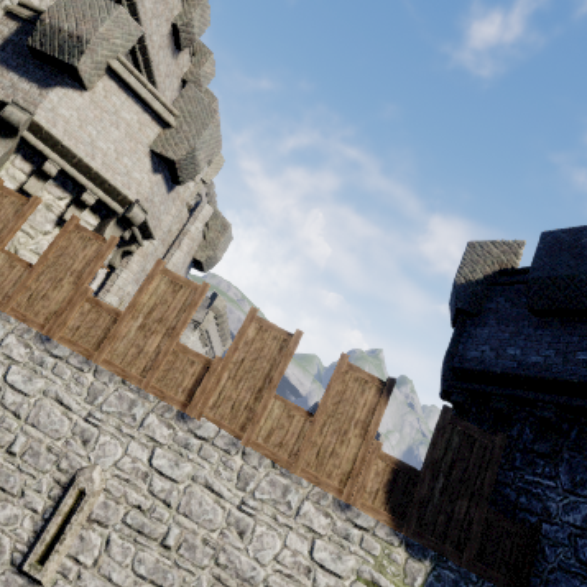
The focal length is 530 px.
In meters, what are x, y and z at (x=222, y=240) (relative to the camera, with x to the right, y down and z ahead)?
(-2.66, -2.08, 19.47)

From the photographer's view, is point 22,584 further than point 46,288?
No

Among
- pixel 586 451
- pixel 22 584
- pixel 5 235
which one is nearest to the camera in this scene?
pixel 22 584

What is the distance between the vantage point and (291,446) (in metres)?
9.60

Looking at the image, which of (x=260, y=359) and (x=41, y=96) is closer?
(x=260, y=359)

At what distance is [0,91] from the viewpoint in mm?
10725

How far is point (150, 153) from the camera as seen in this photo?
12.6 metres

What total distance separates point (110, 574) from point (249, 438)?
2.84 metres

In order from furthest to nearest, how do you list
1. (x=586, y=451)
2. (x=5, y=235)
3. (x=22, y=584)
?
(x=5, y=235)
(x=586, y=451)
(x=22, y=584)

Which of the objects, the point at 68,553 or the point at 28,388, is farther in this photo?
the point at 28,388

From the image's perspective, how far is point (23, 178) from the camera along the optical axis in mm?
11193

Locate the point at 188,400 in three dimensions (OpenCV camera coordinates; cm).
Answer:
(-187, 179, 967)

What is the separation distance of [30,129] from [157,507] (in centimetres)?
791

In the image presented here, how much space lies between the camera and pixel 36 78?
10.9m

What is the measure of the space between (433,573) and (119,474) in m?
5.31

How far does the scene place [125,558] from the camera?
8.97m

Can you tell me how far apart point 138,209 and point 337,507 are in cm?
779

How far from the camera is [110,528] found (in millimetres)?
9054

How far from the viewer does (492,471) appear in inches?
381

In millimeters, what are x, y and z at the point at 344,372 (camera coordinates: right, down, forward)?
(919, 1353, 10014)

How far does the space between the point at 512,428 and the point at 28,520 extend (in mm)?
8681

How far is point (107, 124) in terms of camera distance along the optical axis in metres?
11.8

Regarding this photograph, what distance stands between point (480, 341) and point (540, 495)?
3187mm
